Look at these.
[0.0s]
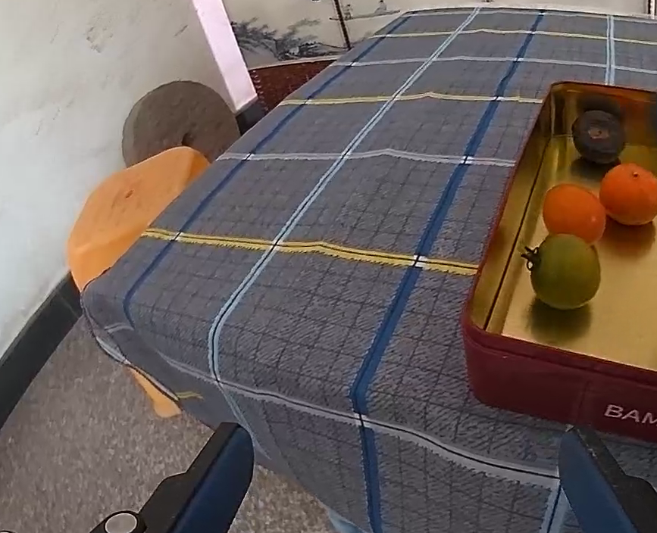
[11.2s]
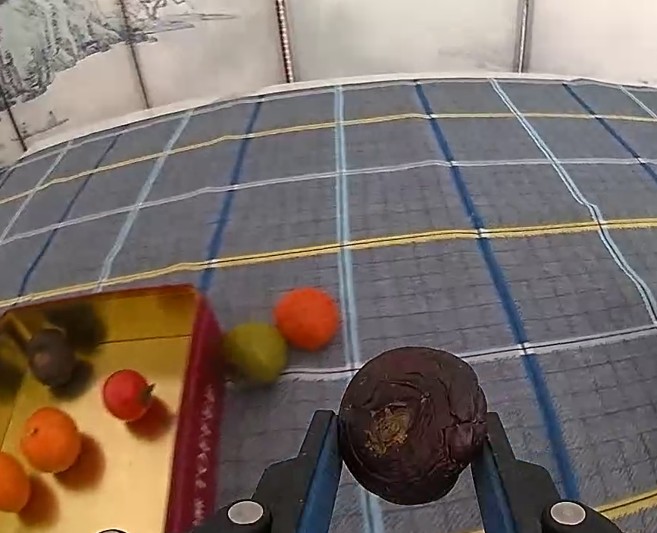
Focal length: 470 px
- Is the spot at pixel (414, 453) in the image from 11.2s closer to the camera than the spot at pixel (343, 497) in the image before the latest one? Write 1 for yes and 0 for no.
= 1
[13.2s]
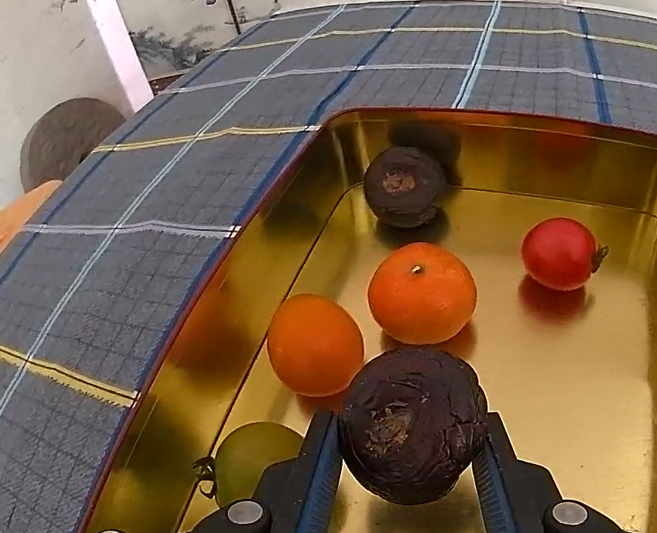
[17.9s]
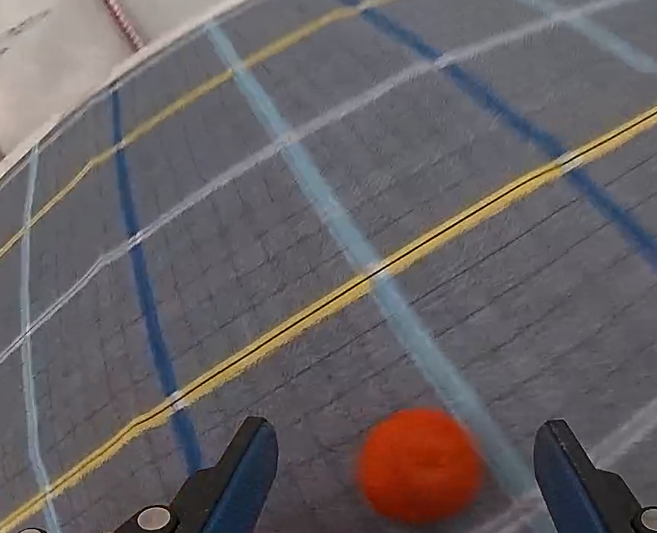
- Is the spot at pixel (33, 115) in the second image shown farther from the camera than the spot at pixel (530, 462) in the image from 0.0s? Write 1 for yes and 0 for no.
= 1
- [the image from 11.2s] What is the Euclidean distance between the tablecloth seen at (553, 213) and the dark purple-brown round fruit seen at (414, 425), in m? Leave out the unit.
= 0.31
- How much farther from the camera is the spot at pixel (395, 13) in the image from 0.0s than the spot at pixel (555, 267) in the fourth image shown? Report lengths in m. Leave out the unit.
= 1.12
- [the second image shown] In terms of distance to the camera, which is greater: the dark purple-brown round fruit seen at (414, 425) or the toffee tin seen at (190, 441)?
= toffee tin
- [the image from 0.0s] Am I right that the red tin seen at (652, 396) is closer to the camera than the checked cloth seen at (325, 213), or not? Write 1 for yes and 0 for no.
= 1
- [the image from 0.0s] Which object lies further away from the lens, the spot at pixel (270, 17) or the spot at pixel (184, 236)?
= spot at pixel (270, 17)
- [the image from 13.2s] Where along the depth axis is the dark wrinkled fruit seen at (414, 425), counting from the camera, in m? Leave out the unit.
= 0.10
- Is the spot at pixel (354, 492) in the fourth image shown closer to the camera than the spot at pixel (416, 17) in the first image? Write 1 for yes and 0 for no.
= 1
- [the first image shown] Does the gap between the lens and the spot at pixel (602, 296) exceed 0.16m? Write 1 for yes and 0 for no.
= 1
